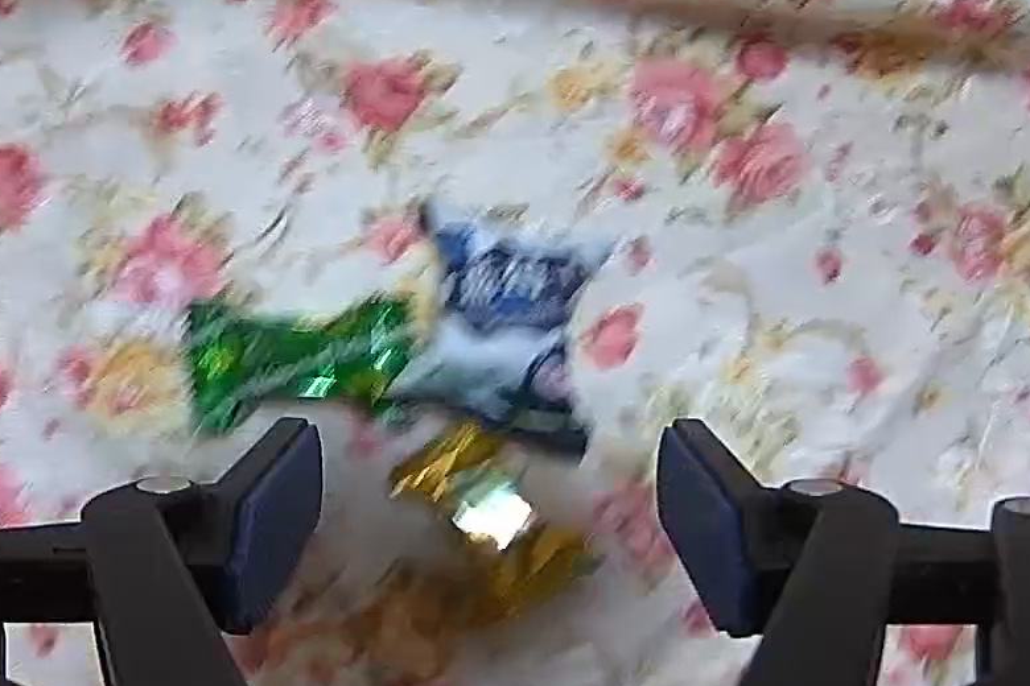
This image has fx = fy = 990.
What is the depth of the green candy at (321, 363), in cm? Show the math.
Real span ≈ 5.6 cm
Edges: (188, 367), (407, 361)
Apparent span = sqrt((407 - 188)^2 + (367 - 361)^2) = 219 px
Depth = focal length * real span / apparent span = 990 * 5.6 / 219 = 25.3 cm
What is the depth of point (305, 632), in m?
0.232
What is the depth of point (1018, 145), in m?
0.293
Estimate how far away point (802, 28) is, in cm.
28.2
